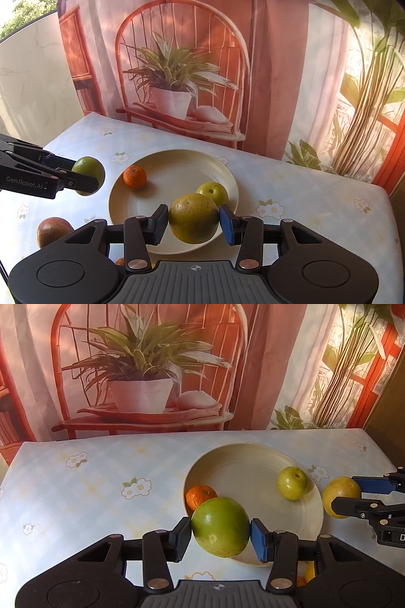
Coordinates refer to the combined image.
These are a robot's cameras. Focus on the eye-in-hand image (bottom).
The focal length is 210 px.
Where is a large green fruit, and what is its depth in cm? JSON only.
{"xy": [220, 531], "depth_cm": 13.4}
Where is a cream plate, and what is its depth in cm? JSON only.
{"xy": [251, 476], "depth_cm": 31.6}
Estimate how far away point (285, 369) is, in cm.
42.7
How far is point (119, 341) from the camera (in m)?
0.299
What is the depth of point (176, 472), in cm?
31.3
